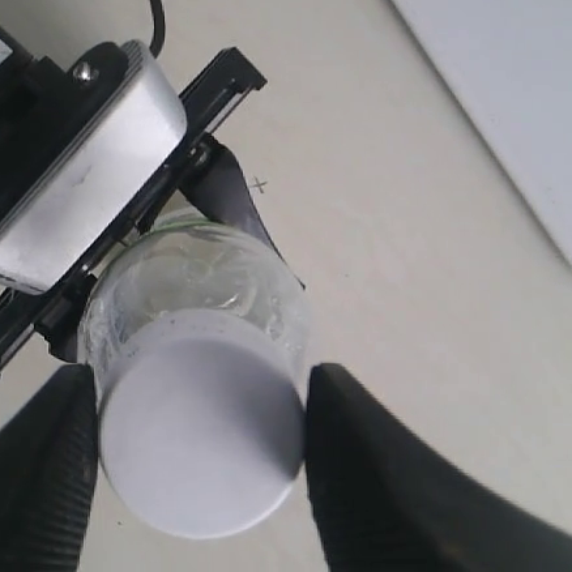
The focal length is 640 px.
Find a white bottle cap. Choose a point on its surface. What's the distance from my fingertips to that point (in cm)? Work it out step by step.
Where the fingertips would meet: pixel (203, 412), depth ≈ 12.0 cm
White bottle cap: pixel (201, 483), depth ≈ 10.3 cm
Forward = object depth - fingertip depth = 10.3 - 12.0 = -1.7 cm
Right of the fingertips ≈ -0.1 cm
Down from the fingertips ≈ 0.6 cm
Distance = sqrt(forward^2 + right^2 + down^2) = sqrt((-1.7)^2 + (-0.1)^2 + 0.6^2) = 1.8 cm
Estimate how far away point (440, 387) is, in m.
0.333
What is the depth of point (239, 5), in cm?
32.7
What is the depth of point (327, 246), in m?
0.330
